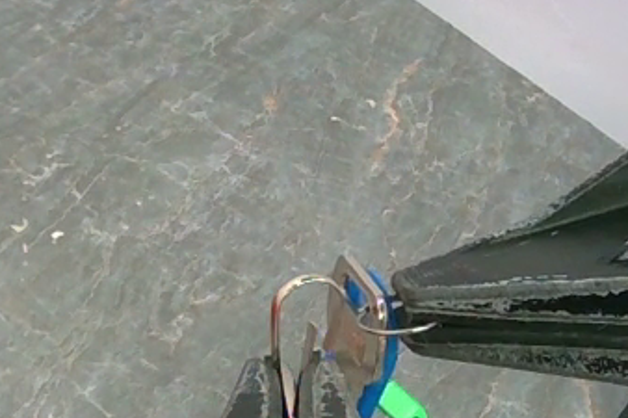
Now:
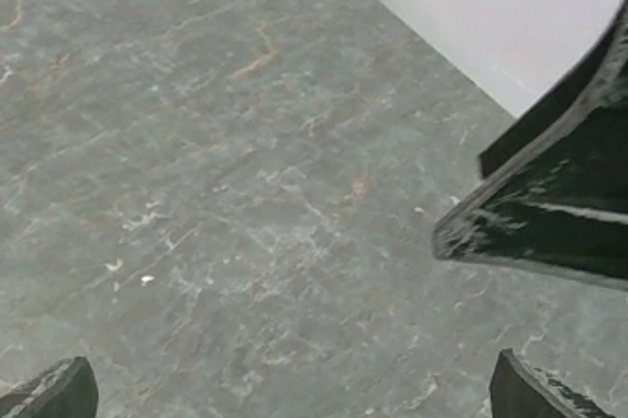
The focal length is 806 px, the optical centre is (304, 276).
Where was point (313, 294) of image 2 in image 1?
[234, 224]
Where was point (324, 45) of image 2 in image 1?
out of view
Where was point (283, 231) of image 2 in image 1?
[195, 162]
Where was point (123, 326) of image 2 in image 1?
[38, 288]
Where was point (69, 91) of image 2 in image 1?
out of view
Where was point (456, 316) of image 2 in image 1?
[385, 225]
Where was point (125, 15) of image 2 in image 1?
out of view
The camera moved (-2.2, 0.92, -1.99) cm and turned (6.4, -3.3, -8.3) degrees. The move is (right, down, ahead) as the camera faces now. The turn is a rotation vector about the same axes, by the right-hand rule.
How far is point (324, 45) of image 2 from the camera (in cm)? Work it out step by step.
Same point in image 1: out of view, so can't triangulate
Depth by eye ≈ 85.5 cm
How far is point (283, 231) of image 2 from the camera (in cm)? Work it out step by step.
Same point in image 1: (195, 162)
Lens distortion: small
Corrected for the turn = (195, 162) rotated by (-6.4, 3.3, 8.3) degrees = (254, 242)
Shift in x = 254 - 283 = -29 px
Pixels from centre = 254 - 304 = -50 px
Depth = (focal length × move right - pixels from centre × move ahead) / shift = (806 × (-2.2) - (-50) × (-1.99)) / (-29) = (-1773.2 - 99.5) / (-29) = -1872.7 / (-29) = 64.6 cm
